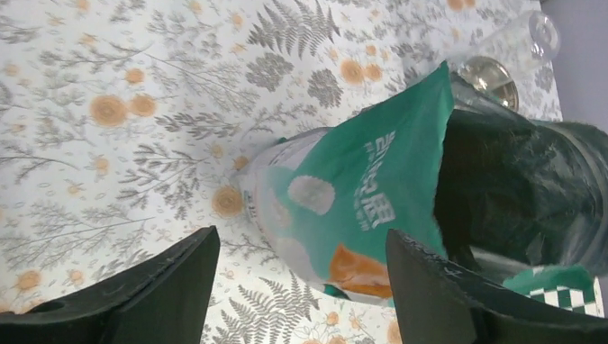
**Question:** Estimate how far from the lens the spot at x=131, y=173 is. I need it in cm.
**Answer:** Estimated at 47.2 centimetres.

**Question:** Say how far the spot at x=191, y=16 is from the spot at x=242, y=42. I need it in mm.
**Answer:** About 76 millimetres, straight-line.

